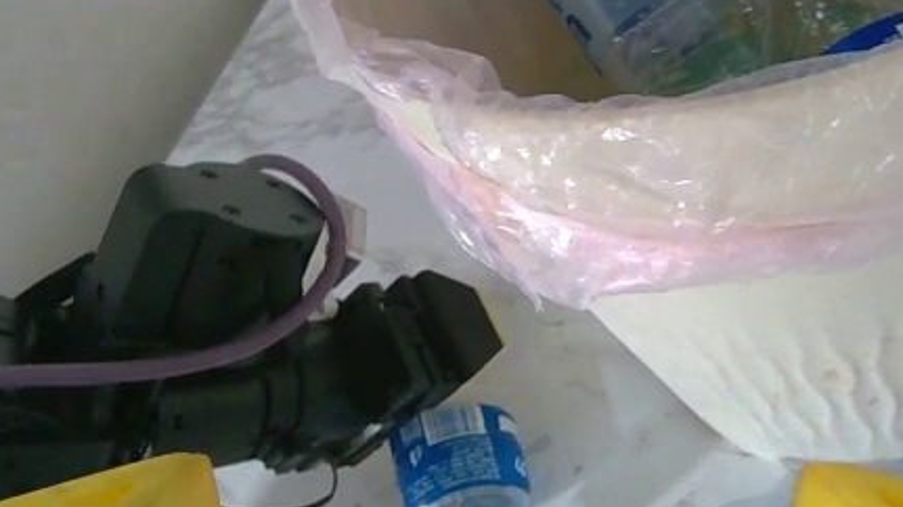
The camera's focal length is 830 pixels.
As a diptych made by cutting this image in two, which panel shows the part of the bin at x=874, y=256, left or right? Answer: right
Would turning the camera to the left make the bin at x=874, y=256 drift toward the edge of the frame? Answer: yes
